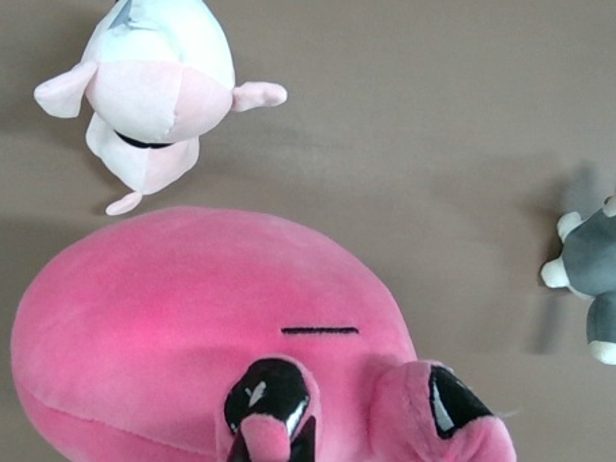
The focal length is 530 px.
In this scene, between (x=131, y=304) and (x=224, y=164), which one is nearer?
(x=131, y=304)

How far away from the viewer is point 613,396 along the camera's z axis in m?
0.855

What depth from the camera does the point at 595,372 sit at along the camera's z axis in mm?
825

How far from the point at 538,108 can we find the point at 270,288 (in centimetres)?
62.6

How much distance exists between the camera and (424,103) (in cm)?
62.0

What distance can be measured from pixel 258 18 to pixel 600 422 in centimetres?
81.9

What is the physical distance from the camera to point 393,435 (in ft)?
0.531

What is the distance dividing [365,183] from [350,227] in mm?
53

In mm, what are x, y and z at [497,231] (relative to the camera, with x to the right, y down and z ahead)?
(252, 2, 695)

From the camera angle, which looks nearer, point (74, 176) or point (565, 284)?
point (74, 176)

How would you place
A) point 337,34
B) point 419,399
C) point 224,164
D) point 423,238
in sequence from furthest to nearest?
point 423,238
point 337,34
point 224,164
point 419,399

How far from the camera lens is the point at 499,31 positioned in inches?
25.77

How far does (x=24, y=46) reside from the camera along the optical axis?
44.5 centimetres

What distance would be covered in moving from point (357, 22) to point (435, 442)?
0.508 meters

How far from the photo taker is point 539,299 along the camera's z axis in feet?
2.450

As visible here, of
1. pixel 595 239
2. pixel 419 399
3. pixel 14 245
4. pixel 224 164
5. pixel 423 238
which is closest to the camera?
pixel 419 399

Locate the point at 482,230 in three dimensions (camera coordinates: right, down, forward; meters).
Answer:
(0.228, 0.000, 0.683)

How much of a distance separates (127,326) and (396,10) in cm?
51.8

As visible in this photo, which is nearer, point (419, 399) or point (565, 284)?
point (419, 399)

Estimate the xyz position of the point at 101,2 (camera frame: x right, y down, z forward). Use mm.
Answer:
(-179, -198, 466)

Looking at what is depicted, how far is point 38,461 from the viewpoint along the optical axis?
0.480 m

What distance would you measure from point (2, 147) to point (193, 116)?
7.74 inches

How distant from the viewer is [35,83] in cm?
45.1
